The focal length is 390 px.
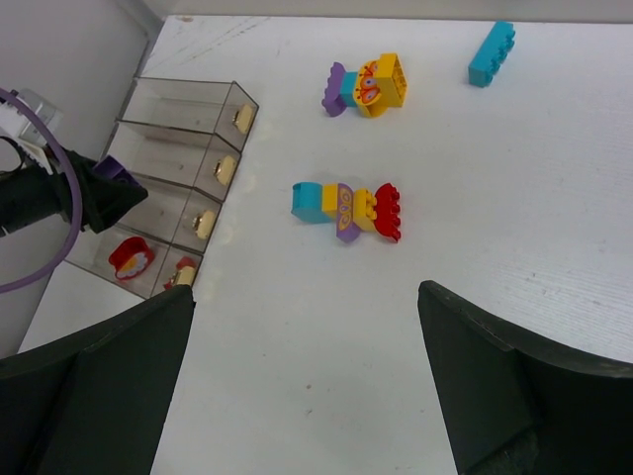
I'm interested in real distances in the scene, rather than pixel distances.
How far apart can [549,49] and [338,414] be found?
47.2 cm

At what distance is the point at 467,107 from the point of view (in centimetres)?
45.8

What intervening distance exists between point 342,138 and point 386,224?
0.497 ft

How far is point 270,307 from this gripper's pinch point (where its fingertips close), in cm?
35.9

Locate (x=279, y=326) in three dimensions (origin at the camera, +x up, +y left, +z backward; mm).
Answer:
(-106, 48, -486)

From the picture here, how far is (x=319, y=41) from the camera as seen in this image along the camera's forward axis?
0.572 metres

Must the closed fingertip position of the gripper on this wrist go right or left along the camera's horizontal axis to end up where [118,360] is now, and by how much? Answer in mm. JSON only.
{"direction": "left", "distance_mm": 43}

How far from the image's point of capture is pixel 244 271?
526 millimetres

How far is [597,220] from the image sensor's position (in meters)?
0.377

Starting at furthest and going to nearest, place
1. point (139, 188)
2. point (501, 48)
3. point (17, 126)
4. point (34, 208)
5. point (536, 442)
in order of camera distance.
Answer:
point (139, 188), point (501, 48), point (34, 208), point (17, 126), point (536, 442)

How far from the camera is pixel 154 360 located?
11.3cm

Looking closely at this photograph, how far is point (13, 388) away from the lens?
0.062 metres

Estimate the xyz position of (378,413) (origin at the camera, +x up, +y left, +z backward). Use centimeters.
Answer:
(-18.4, -6.4, -41.5)

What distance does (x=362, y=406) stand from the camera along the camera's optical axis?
423 mm

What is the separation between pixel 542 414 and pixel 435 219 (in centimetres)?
38.9

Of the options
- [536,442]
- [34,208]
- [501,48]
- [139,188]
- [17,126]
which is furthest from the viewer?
[139,188]

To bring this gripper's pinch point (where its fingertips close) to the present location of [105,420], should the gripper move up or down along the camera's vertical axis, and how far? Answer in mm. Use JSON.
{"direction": "down", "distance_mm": 22}

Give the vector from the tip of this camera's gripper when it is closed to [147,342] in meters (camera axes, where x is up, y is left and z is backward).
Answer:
(-0.010, 0.043, 0.040)

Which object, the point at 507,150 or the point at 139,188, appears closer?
the point at 507,150

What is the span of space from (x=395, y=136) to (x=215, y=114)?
0.302m

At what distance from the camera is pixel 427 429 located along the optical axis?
0.392m

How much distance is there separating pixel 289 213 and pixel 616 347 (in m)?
0.377

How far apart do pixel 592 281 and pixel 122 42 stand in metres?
0.896

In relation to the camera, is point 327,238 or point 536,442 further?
point 327,238

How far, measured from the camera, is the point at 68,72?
0.708 metres

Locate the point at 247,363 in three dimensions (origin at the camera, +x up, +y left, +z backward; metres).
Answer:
(-0.155, 0.089, -0.491)
